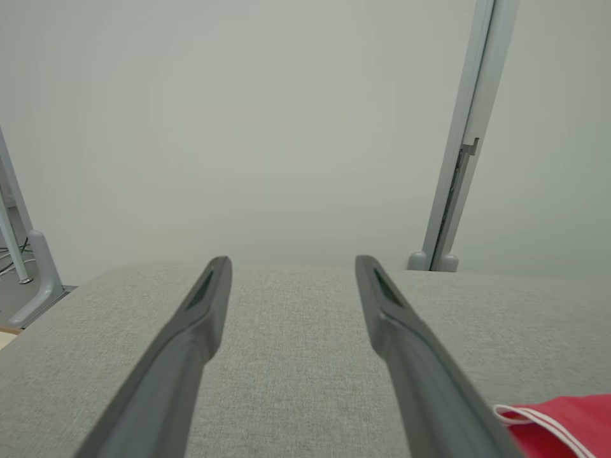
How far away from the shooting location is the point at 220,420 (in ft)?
0.680

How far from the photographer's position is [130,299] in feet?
1.128

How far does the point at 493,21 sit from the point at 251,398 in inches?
28.67

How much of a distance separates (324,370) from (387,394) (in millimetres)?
51

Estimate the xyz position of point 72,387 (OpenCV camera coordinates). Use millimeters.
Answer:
(-185, 126, 232)

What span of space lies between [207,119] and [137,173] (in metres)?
0.217

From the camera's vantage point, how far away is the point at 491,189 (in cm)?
67.9

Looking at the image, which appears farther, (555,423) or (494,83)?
(494,83)

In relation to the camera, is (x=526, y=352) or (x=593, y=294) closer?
(x=526, y=352)

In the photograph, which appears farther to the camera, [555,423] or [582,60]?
[582,60]

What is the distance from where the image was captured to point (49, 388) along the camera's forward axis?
9.10 inches

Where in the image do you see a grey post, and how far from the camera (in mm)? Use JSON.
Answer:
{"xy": [459, 159], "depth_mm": 678}

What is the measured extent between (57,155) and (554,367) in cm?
95.3

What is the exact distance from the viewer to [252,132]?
665 millimetres

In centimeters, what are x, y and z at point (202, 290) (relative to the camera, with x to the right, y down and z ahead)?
(-2.9, 1.7, 8.7)

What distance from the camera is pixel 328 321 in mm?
310

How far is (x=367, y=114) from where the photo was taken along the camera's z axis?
2.099 ft

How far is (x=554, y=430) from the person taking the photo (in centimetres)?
16.0
